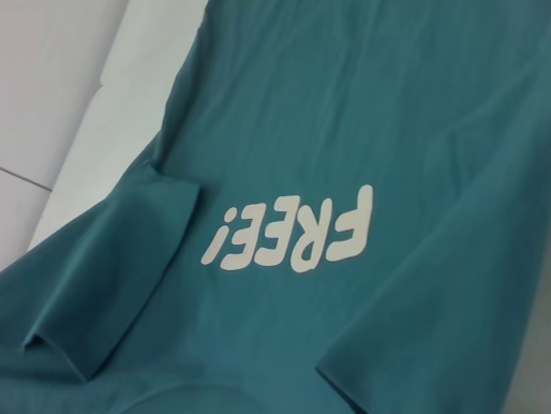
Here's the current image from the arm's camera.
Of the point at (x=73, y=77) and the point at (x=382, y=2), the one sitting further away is the point at (x=73, y=77).
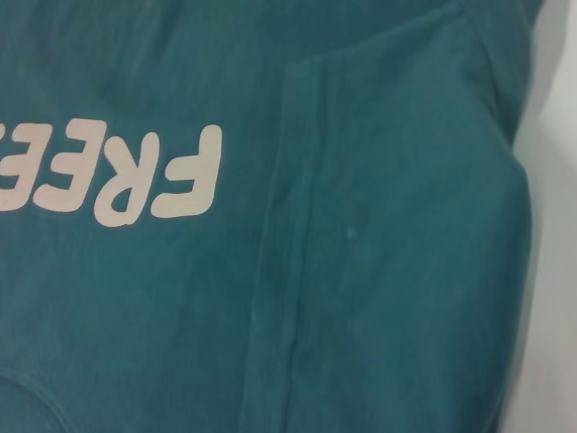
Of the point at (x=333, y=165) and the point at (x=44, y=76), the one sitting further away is the point at (x=44, y=76).
